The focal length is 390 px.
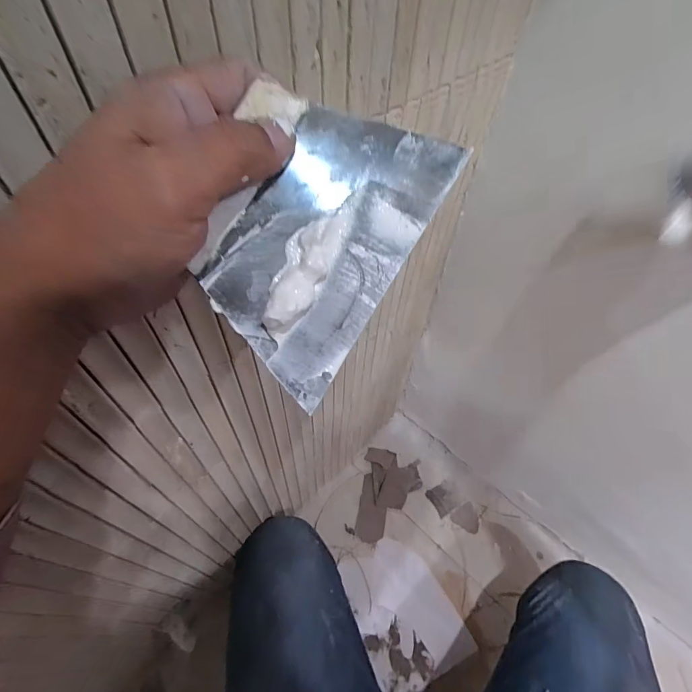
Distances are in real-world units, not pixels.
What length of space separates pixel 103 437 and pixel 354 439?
611 millimetres

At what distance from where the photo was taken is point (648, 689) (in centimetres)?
48.1

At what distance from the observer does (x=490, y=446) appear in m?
0.794

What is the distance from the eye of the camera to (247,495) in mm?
551

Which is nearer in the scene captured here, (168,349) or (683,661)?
(168,349)

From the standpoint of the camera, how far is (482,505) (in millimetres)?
867

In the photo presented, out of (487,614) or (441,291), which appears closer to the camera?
(441,291)

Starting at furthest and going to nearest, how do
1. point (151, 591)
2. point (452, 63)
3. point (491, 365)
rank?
point (491, 365), point (151, 591), point (452, 63)

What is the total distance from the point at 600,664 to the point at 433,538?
1.176ft

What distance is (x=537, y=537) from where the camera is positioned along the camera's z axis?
834 mm

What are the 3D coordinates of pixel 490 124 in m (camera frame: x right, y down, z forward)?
(0.162, -0.248, 0.433)

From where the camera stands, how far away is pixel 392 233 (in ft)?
0.588

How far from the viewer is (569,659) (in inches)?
19.82

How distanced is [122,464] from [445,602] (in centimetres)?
70.9

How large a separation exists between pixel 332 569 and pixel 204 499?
0.933ft

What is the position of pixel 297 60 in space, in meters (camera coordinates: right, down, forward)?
(-0.027, -0.157, 0.213)

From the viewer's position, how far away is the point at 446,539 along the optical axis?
823mm

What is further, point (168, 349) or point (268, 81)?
point (168, 349)

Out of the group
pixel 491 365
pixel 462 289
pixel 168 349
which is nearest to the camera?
pixel 168 349

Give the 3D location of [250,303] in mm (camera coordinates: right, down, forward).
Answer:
(-42, -19, 169)

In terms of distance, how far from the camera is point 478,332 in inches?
26.18

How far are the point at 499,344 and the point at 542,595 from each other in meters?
0.392

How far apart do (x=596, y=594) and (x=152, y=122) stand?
2.463ft
